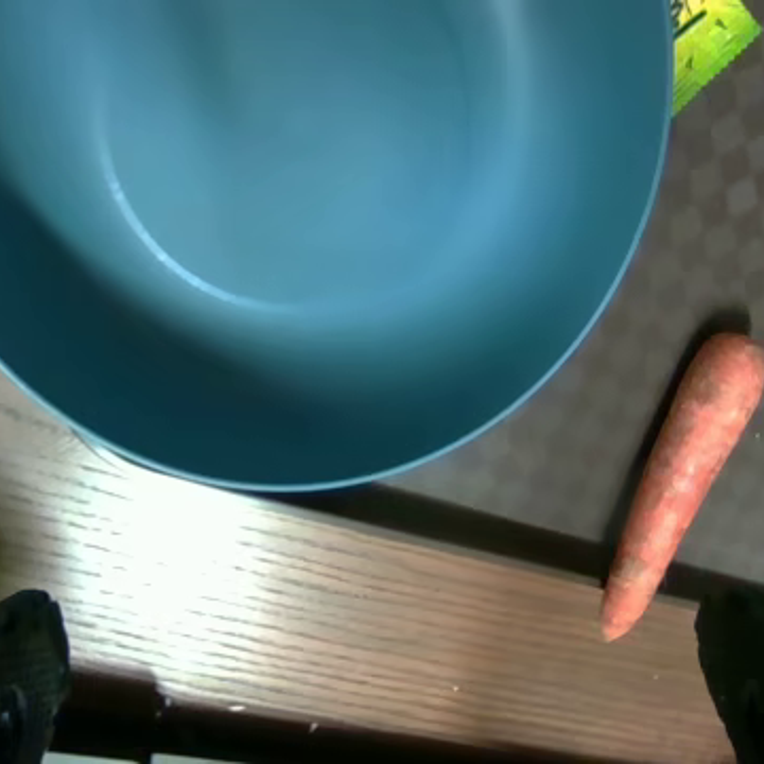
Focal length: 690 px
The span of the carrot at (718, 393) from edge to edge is 2.3 centimetres.
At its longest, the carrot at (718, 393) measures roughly 12.6 centimetres.
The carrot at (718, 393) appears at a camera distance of 26.1 centimetres.
